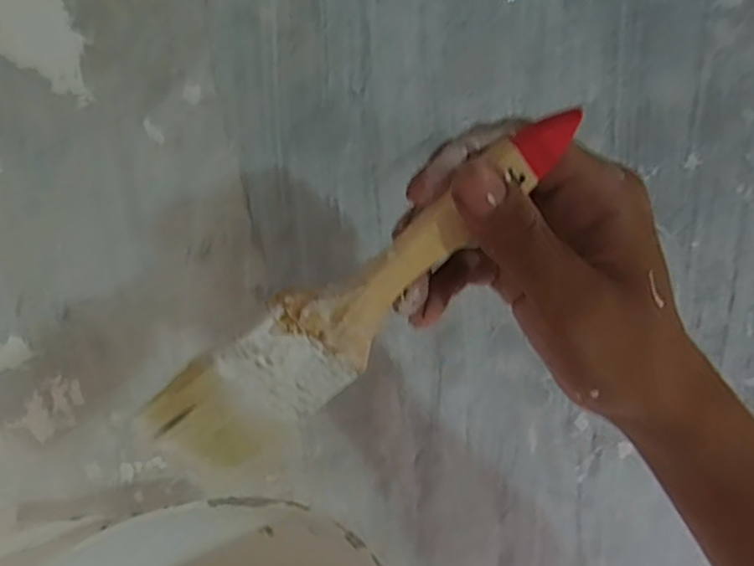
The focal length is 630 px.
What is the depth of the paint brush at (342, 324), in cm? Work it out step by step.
Edge pixels: (190, 461), (571, 108)
Actual size across the view ≈ 18.2 cm
Apparent size = √((571 − 190)² + (461 − 108)²) = 519 px
Depth = focal length × actual size / apparent size = 630 × 18.2 / 519 = 22.1 cm
